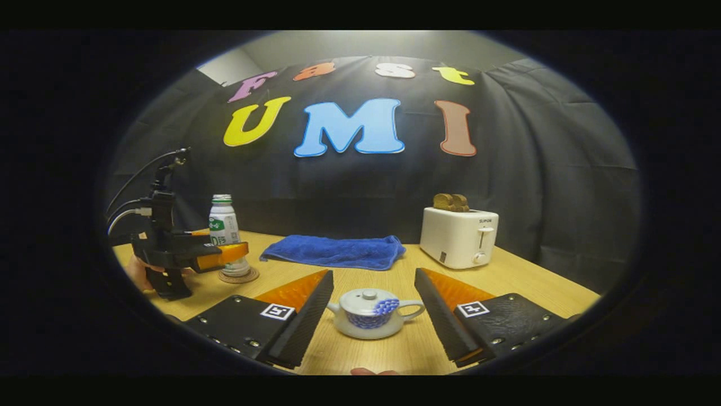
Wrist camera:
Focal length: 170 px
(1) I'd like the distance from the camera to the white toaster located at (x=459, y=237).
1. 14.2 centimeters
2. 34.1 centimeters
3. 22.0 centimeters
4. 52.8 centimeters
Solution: 2. 34.1 centimeters
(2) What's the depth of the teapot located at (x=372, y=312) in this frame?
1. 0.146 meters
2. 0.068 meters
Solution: 1. 0.146 meters
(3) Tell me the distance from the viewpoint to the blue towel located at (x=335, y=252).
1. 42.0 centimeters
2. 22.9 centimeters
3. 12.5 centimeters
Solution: 1. 42.0 centimeters
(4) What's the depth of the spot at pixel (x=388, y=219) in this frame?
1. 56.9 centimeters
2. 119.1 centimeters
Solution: 1. 56.9 centimeters
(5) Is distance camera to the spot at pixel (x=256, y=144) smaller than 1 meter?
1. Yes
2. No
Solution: 1. Yes
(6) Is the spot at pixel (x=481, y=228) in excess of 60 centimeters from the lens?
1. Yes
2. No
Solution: 2. No
